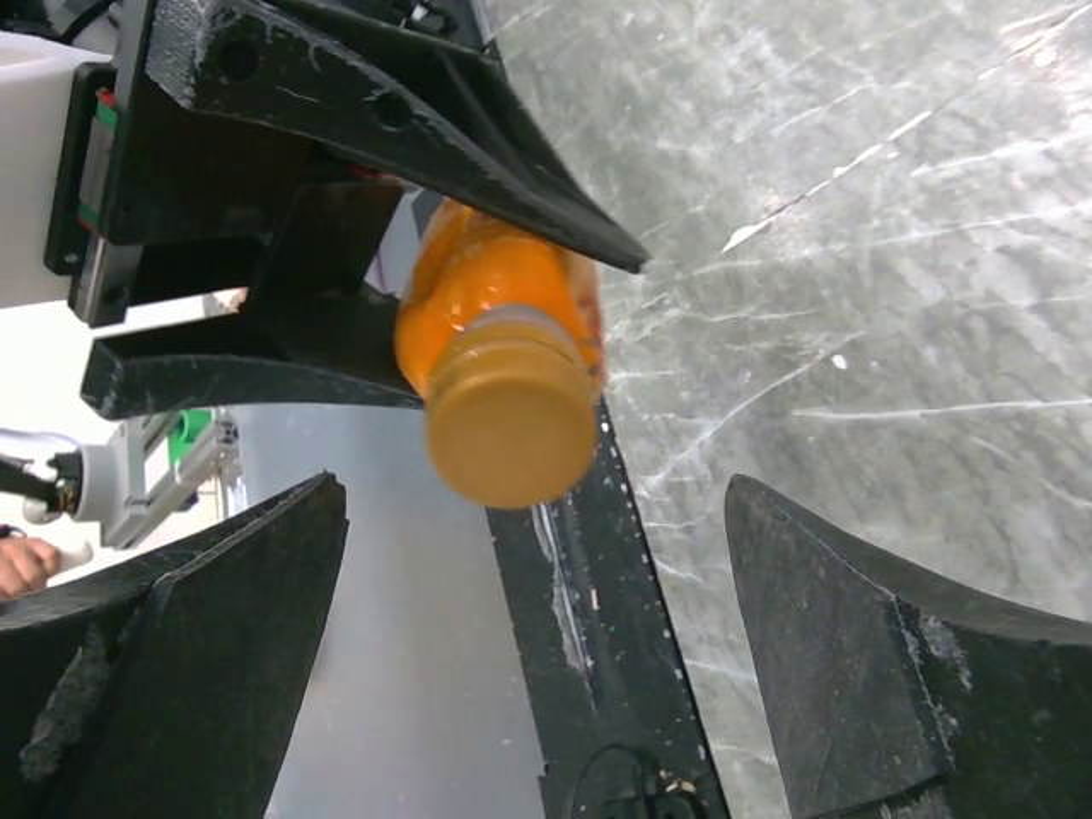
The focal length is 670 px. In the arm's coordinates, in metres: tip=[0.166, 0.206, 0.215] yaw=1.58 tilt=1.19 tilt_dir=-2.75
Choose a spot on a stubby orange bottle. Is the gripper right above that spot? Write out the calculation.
Stubby orange bottle: at (499, 333)
Where the gripper would land: (562, 490)
Gap right in the picture ≈ -0.006 m
Gap up in the picture ≈ 0.036 m
Picture right, in the arm's axes = (cos(yaw), sin(yaw)) = (cos(1.58), sin(1.58)) = (-0.009, 1.000)
Picture up, in the arm's axes = (-sin(yaw), cos(yaw)) = (-1.000, -0.009)
Move = gap right × picture right + gap up × picture up = -0.006 × (-0.009, 1.000) + 0.036 × (-1.000, -0.009) = (-0.036, -0.006) m
New position = tip + move = (0.166, 0.206) + (-0.036, -0.006) = (0.130, 0.200) m
Length of the move = √((-0.036)² + (-0.006)²) = 0.036 m
Lined up (within 0.02 m)? 0.036 ≥ 0.02, so no
